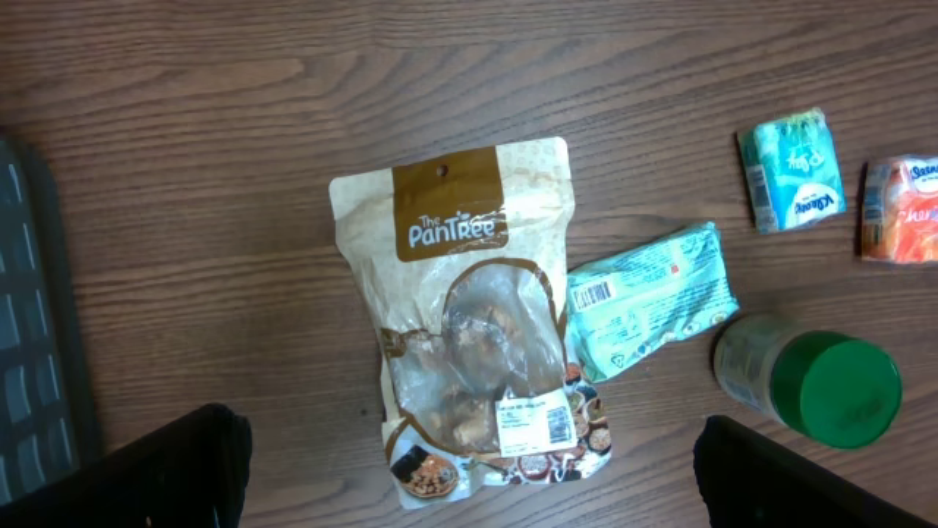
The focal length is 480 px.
> How wide is the packet near 650,295, so I know how far to open the claw?
(a) 43 mm (b) 19 mm (c) 64 mm (d) 29 mm
(c) 64 mm
> Estimate the physical length of the packet near 650,295 from the picture.
(a) 69 mm (b) 109 mm (c) 171 mm
(b) 109 mm
> Find the distance between the snack pouch near 450,222 and the camera.
(a) 290 mm (b) 133 mm
(a) 290 mm
